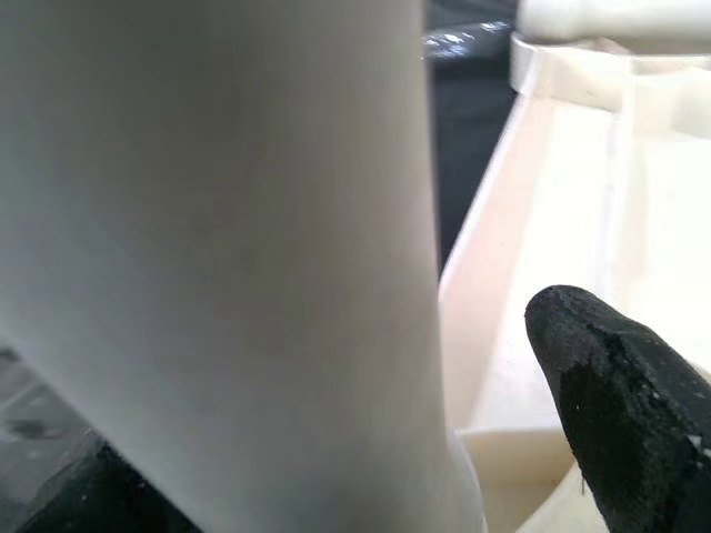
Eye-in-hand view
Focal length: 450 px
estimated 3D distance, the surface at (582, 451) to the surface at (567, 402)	0.008 m
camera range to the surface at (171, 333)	0.057 m
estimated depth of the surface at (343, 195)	0.065 m
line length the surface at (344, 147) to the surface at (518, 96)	0.291 m
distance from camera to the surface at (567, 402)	0.079 m
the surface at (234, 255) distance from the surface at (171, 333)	0.015 m
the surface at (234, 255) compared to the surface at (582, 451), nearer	the surface at (234, 255)
